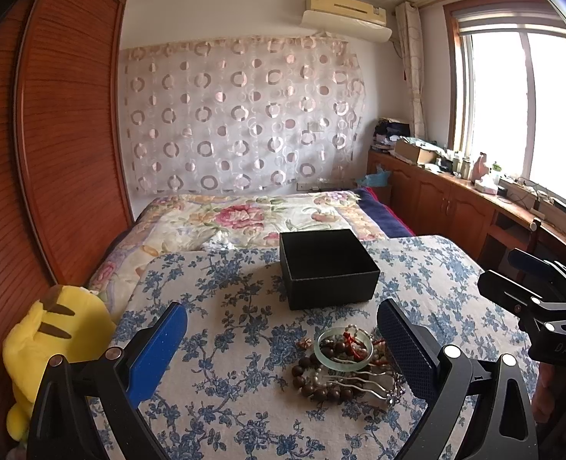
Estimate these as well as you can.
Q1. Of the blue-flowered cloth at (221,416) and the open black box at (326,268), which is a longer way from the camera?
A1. the open black box

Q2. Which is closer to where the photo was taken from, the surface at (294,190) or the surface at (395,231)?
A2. the surface at (395,231)

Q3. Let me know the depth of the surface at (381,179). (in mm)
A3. 1929 mm

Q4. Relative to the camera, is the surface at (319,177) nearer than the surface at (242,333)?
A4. no

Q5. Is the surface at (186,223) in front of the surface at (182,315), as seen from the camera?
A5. no

